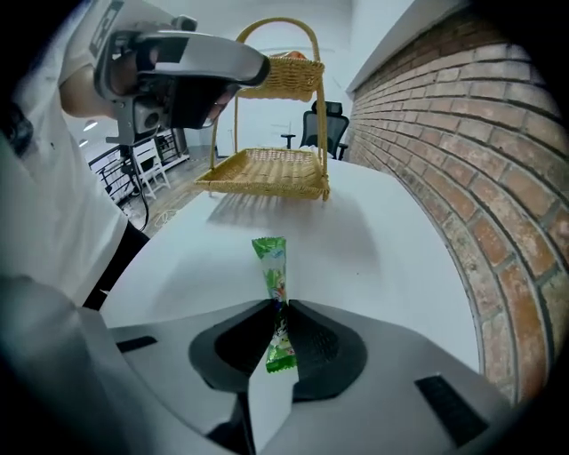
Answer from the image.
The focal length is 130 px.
### Determine whether the white table near (374, 249) or the green packet near (271, 266) is closer to the camera.
green packet

### Work out whether the wicker basket near (267, 173) or point (308, 148) is the more distant one.
point (308, 148)

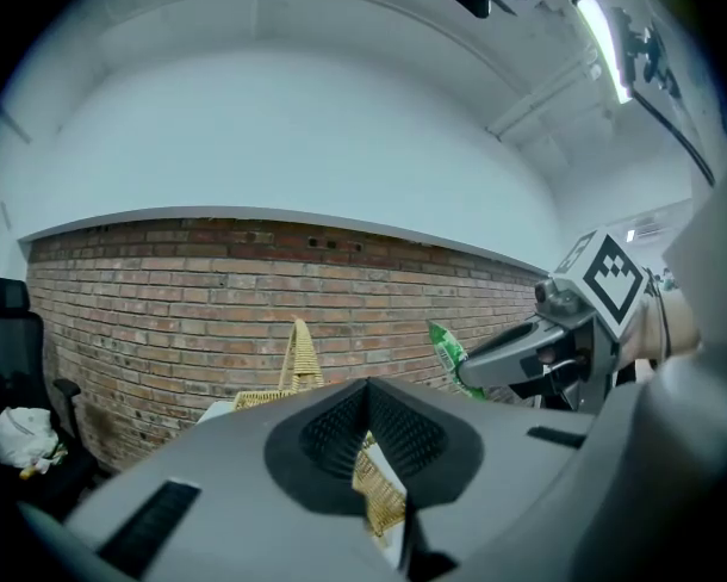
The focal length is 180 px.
### Determine whether point (346, 313) or point (464, 197) is closer to the camera.
point (346, 313)

### Work out whether point (291, 134) or the basket handle near (299, 355) is the more distant one.
point (291, 134)

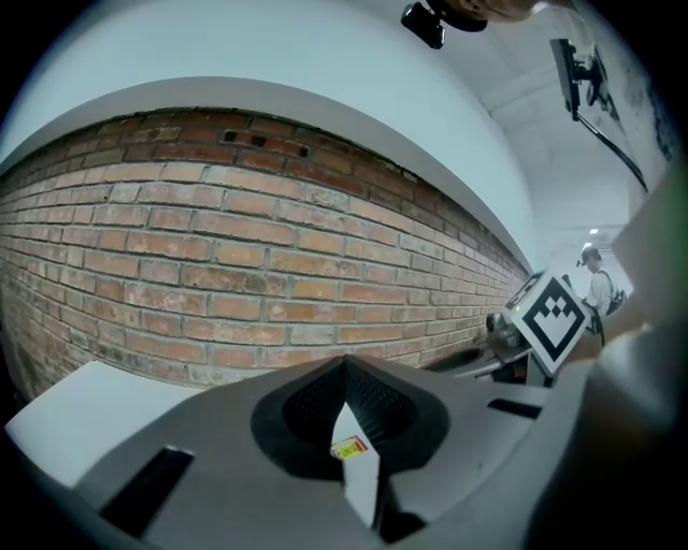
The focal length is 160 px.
### Determine whether point (280, 318) or point (452, 278) is closer to the camera.
point (280, 318)

### Work out whether point (467, 336) or point (356, 344) is the more distant one.
point (467, 336)

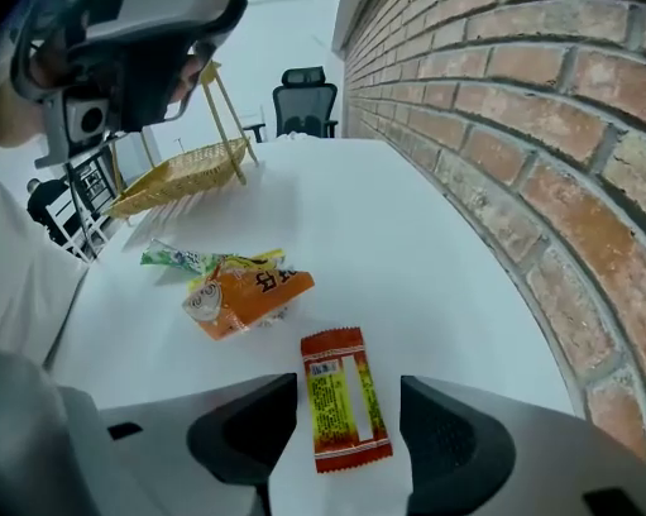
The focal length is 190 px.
### Determine whether the red sachet near (344, 402) or point (262, 237) is closer to the camera.
red sachet near (344, 402)

### Work out whether point (331, 200) or the green packet near (183, 257) is the more distant one.
point (331, 200)

